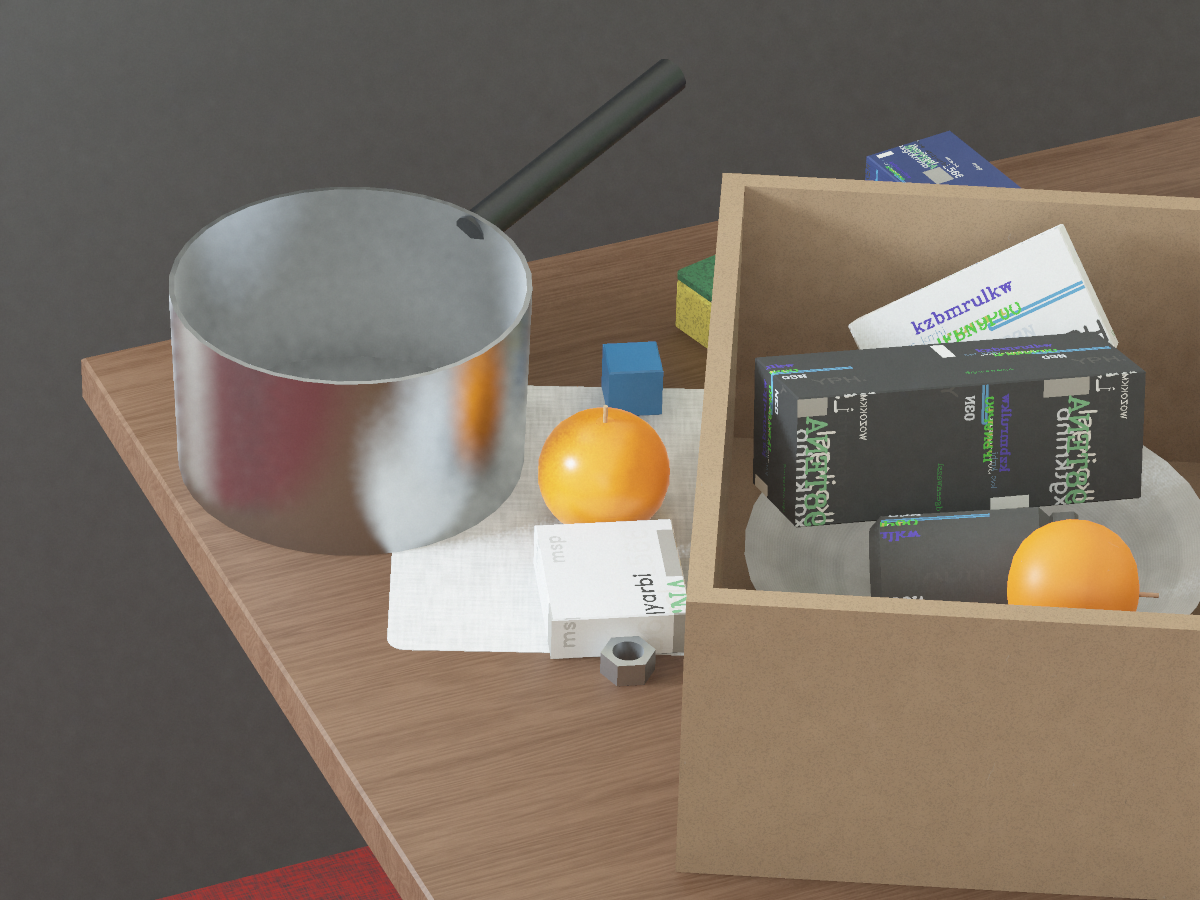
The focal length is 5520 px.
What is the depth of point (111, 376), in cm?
315.9
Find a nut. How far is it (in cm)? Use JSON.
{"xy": [627, 661], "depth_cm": 292.5}
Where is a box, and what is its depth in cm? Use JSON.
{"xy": [948, 428], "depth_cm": 285.3}
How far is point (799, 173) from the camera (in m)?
3.653
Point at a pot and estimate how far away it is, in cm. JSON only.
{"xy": [367, 322], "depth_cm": 316.2}
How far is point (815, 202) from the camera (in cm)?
302.6
